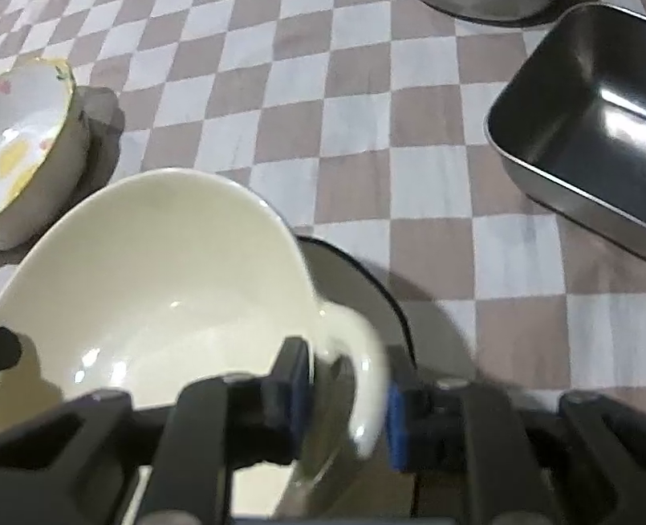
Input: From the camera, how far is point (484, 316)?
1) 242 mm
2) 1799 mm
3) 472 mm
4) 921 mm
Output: 1)
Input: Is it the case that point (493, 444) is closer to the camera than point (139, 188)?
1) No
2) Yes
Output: 2)
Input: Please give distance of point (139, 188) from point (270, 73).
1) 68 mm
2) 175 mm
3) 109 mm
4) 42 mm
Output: 2)
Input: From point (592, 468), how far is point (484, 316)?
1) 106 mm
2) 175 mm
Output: 2)
